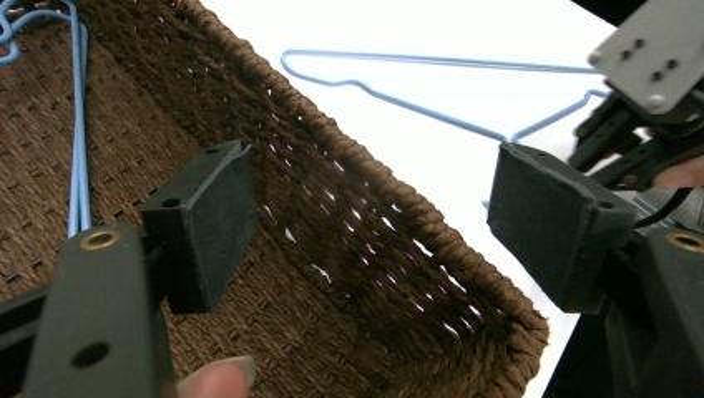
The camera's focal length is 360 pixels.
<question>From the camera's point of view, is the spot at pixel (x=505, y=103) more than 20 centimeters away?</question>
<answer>Yes.</answer>
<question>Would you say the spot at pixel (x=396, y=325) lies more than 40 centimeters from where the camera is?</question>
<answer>No.</answer>
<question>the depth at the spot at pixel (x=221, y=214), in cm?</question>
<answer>8.9 centimeters.</answer>
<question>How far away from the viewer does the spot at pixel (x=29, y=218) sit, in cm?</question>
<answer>20.1 centimeters.</answer>
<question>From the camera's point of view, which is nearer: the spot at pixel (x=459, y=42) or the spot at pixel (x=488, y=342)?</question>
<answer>The spot at pixel (x=488, y=342).</answer>
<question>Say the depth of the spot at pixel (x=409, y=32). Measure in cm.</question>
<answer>37.9 centimeters.</answer>
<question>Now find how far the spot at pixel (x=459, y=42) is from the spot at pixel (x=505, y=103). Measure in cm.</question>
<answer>9.2 centimeters.</answer>
